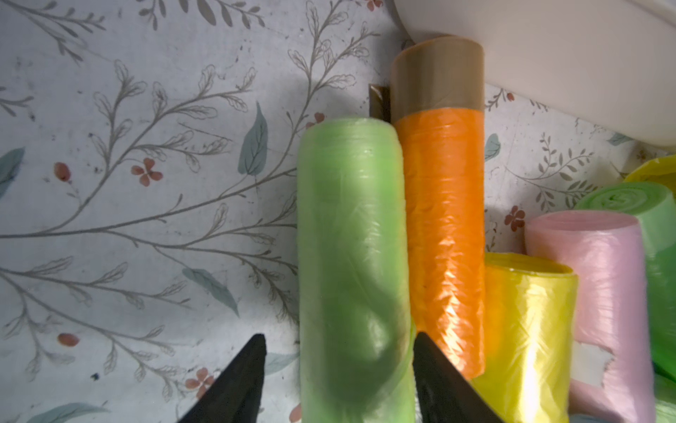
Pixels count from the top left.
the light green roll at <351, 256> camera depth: 88mm.
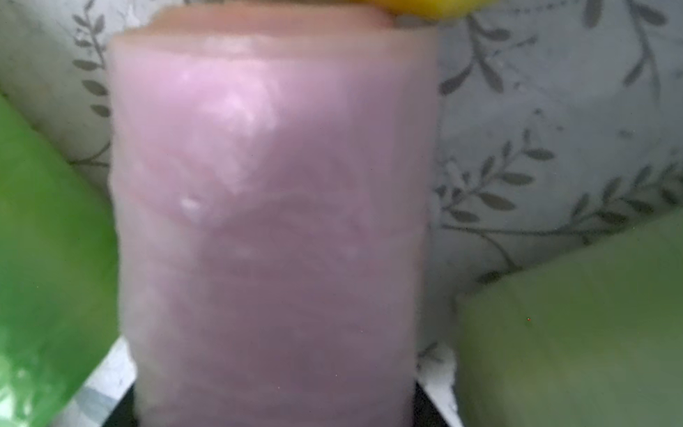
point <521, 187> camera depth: 105mm.
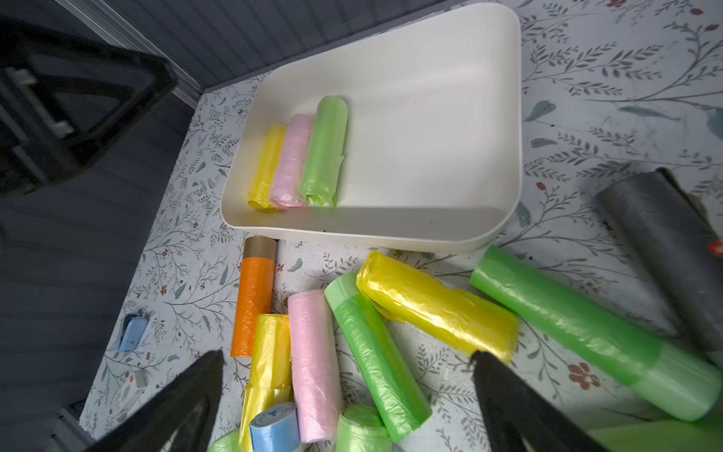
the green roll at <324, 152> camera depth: 345mm.
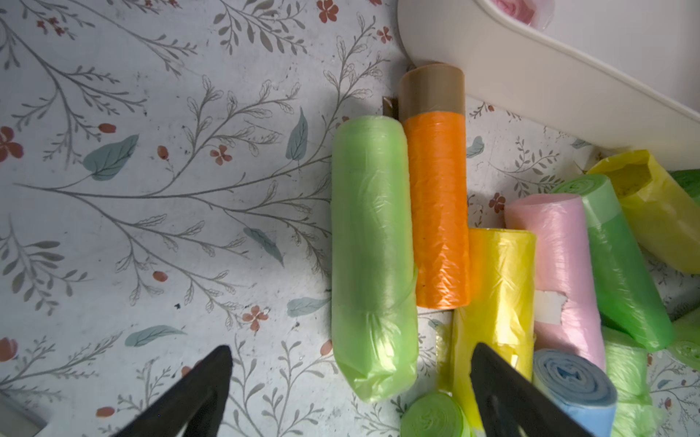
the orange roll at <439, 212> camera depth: 154mm.
